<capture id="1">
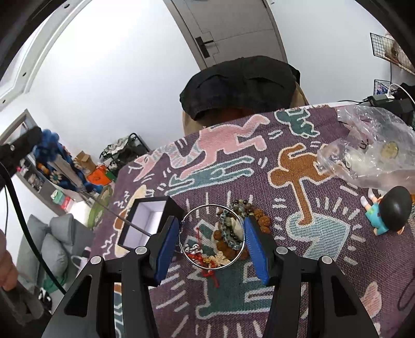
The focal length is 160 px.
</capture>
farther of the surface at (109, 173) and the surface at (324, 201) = The surface at (109, 173)
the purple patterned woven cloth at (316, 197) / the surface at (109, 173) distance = 242.6 cm
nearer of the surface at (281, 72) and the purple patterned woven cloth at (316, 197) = The purple patterned woven cloth at (316, 197)
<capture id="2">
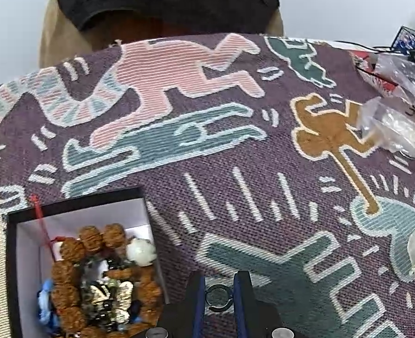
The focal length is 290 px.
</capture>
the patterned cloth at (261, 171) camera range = 28.8 cm
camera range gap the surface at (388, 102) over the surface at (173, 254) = 14.0 cm
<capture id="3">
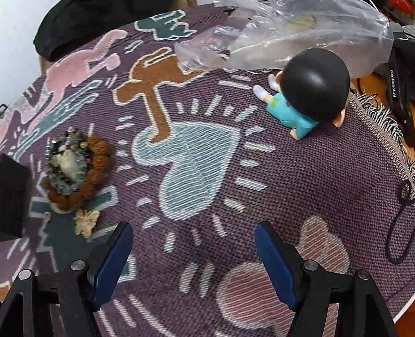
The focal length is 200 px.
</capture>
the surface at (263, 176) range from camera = 17.6 cm
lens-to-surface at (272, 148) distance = 18.7 cm
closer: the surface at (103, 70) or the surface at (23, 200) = The surface at (23, 200)
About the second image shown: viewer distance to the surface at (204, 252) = 22.7 cm
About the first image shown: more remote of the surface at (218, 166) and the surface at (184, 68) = The surface at (184, 68)
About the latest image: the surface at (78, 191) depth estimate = 18.0 cm
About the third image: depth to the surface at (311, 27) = 17.4 cm
